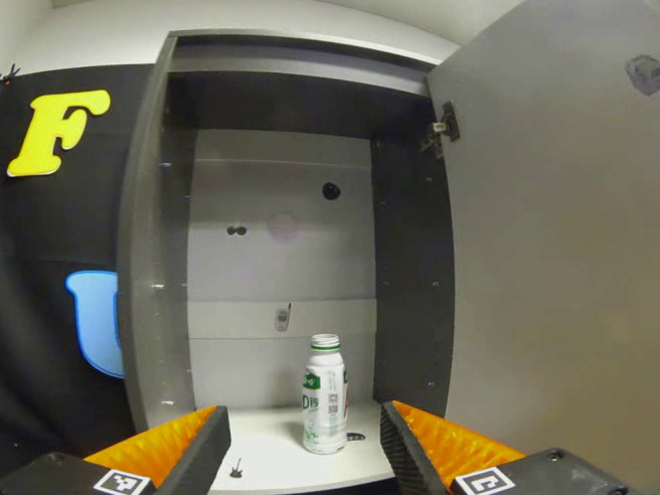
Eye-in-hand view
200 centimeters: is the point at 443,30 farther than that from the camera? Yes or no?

No

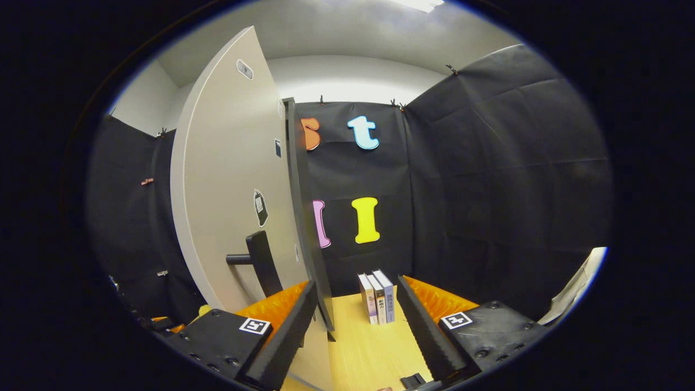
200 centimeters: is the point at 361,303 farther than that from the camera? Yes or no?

No

